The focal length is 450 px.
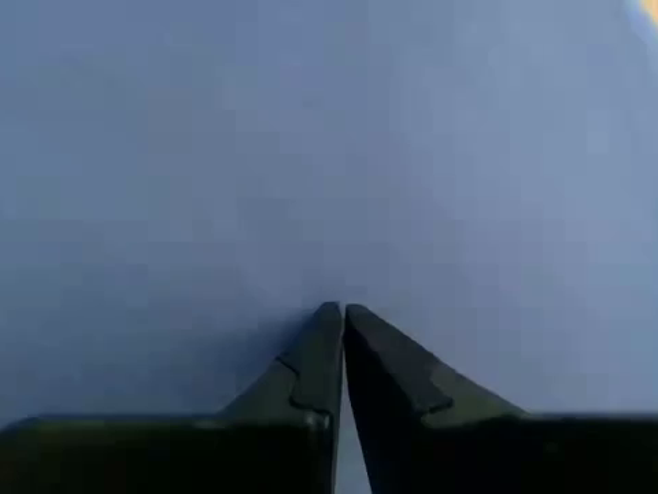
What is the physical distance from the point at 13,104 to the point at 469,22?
0.385 feet

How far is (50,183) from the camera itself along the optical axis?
0.089 meters

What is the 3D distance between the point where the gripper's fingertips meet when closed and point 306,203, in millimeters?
32

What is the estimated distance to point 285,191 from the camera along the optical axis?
0.110 metres

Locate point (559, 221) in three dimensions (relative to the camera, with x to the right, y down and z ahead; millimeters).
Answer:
(70, -8, 138)

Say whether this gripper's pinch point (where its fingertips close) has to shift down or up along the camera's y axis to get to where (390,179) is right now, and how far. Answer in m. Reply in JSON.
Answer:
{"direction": "up", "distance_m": 0.038}

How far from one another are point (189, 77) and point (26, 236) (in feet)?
0.165

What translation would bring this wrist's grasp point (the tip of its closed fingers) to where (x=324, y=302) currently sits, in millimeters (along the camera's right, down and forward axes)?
(-5, -6, 3)

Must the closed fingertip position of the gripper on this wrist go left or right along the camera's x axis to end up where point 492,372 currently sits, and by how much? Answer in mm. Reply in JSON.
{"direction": "right", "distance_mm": 42}

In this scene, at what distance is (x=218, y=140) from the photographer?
0.345ft

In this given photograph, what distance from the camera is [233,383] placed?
4.06 inches

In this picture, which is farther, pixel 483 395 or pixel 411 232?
pixel 411 232

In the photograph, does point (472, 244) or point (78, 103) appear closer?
point (78, 103)

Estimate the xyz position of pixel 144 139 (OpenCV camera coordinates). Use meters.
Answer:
(-0.042, -0.024, 0.099)

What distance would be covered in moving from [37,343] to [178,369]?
0.029 metres

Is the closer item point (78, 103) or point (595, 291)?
point (78, 103)

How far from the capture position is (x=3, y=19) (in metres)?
0.085

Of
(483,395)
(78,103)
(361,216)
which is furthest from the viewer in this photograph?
(361,216)

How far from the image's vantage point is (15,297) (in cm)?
8.4

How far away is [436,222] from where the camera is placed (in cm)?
12.4

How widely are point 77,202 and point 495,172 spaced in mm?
109

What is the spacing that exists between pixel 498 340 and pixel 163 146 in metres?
0.104

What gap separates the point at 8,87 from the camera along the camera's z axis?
86 millimetres

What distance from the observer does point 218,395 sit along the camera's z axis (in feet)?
0.333

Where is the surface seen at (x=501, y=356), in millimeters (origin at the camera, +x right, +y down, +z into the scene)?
(49, 31, 130)

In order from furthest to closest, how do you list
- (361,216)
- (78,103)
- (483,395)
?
(361,216)
(78,103)
(483,395)
